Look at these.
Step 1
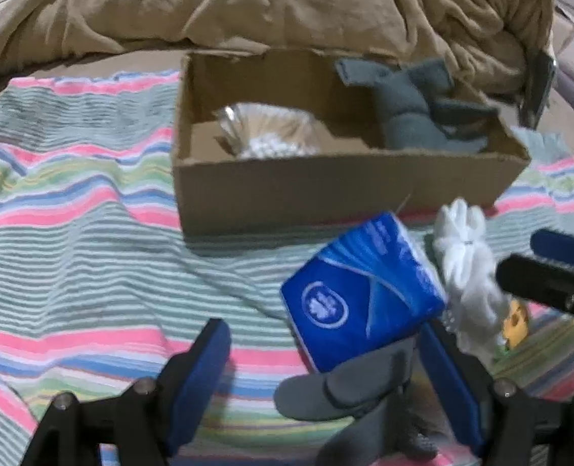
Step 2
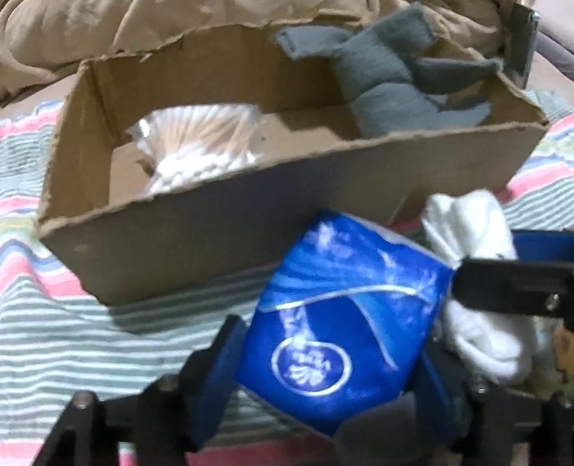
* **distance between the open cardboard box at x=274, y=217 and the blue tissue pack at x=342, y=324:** 4.2 cm
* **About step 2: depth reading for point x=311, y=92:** 20.1 cm
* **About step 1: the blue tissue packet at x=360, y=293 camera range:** 14.2 cm
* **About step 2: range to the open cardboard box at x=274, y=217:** 10.7 cm
